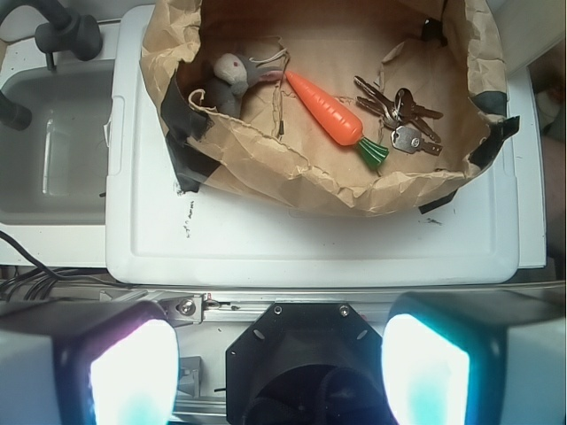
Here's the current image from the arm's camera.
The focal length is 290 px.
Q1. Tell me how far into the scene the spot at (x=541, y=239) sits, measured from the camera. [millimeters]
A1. 271

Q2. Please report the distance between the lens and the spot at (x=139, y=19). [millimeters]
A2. 294

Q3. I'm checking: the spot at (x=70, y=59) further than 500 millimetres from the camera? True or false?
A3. False

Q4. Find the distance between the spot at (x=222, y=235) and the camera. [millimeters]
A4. 277

